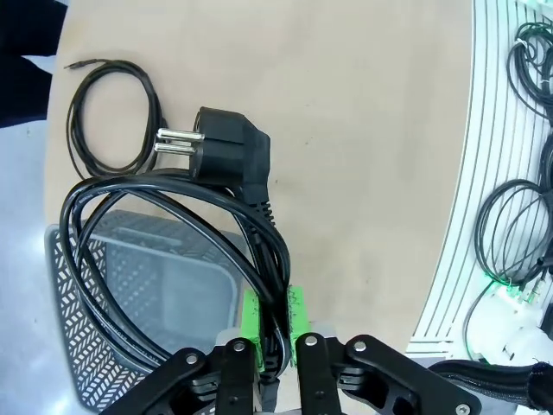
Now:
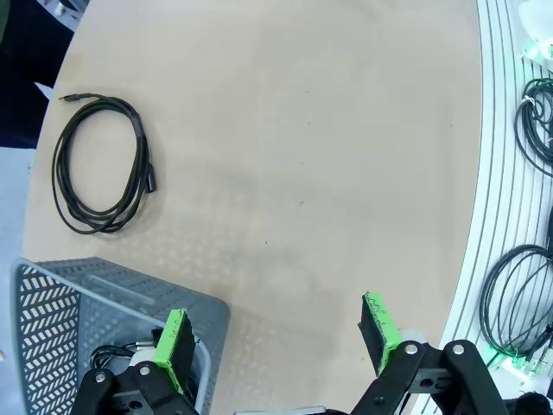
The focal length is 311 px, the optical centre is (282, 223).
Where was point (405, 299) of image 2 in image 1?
[403, 227]
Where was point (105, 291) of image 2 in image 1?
[136, 240]
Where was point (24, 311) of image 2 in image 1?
[60, 272]
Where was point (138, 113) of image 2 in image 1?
[147, 73]
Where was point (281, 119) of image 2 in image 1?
[283, 68]
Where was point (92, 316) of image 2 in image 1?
[119, 265]
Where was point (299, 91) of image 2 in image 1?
[298, 41]
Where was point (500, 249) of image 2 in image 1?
[493, 182]
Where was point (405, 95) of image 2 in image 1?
[398, 41]
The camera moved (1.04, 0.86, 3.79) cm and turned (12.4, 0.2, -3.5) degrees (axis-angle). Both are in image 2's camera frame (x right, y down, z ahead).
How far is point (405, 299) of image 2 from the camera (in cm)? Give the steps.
In image 1: (403, 227)
Lens distortion: too large to triangulate
Depth ≈ 33.8 cm
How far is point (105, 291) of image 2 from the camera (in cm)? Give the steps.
In image 1: (136, 240)
Lens distortion: too large to triangulate
Depth ≈ 24.1 cm
